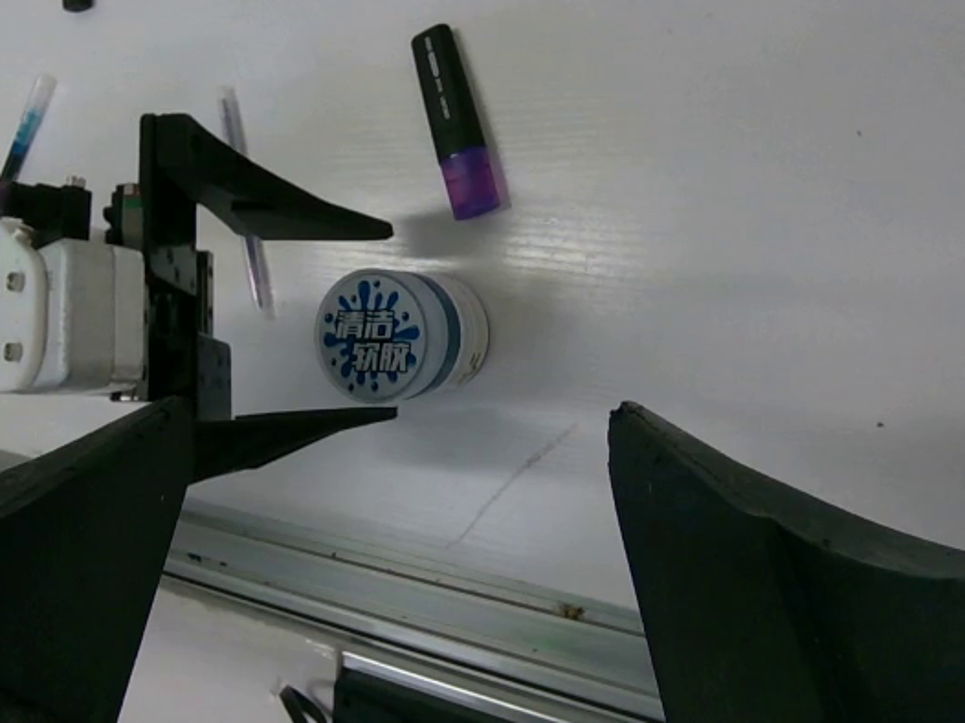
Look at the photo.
Compared with the jaws, is the purple-capped highlighter at pixel (459, 144) on the left or the right?
(1) right
(2) left
1

What's the approach distance from the fingertips to the purple-capped highlighter at pixel (459, 144)?
(1) 0.505 metres
(2) 0.050 metres
(3) 0.108 metres
(4) 0.234 metres
4

